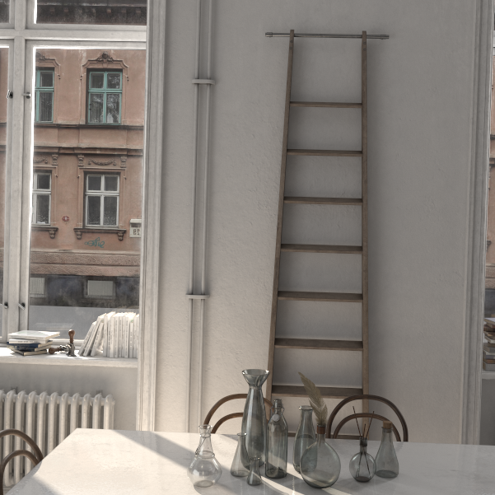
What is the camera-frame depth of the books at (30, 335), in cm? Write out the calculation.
Opposite edges: (8, 334), (56, 337)
Physical size parallel to the image plane ≈ 28.8 cm
Apparent size = √((56 − 8)² + (337 − 334)²) = 48 px
Focal length ≈ 730 px
Distance = focal length × physical size / apparent size = 730 × 28.8 / 48 = 438.0 cm
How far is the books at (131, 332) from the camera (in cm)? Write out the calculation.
Opposite edges: (132, 312), (131, 357)
Physical size parallel to the image plane ≈ 27.1 cm
Apparent size = √((132 − 131)² + (357 − 312)²) = 45 px
Distance = focal length × physical size / apparent size = 730 × 27.1 / 45 = 439.6 cm
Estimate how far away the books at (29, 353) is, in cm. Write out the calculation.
Opposite edges: (12, 352), (48, 352)
Physical size parallel to the image plane ≈ 21.6 cm
Apparent size = 48 − 12 = 36 px
Distance = focal length × physical size / apparent size = 730 × 21.6 / 36 = 438.0 cm
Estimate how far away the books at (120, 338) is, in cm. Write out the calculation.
Opposite edges: (120, 312), (121, 357)
Physical size parallel to the image plane ≈ 26.7 cm
Apparent size = √((121 − 120)² + (357 − 312)²) = 45 px
Distance = focal length × physical size / apparent size = 730 × 26.7 / 45 = 433.1 cm
